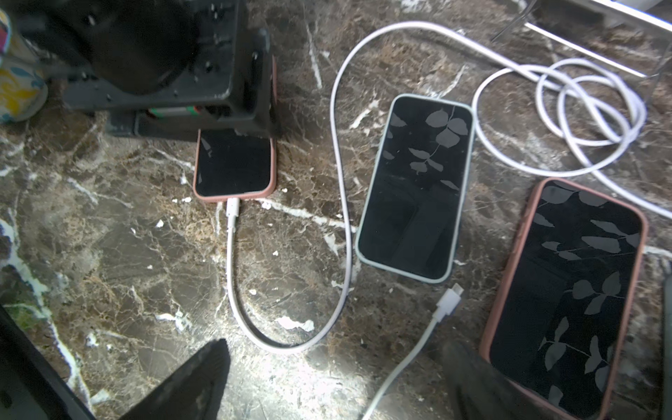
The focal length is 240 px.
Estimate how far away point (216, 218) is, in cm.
21.2
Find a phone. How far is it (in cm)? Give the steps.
Position in the image: (407, 232)
Edges: (399, 273), (436, 99)
Span in pixels = √((436 - 399)² + (273 - 99)²) = 178 px
True span ≈ 14.6 cm
Distance = focal length × true span / span in pixels = 240 × 14.6 / 178 = 19.7 cm
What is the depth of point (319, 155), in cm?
21.7
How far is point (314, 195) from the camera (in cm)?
20.8
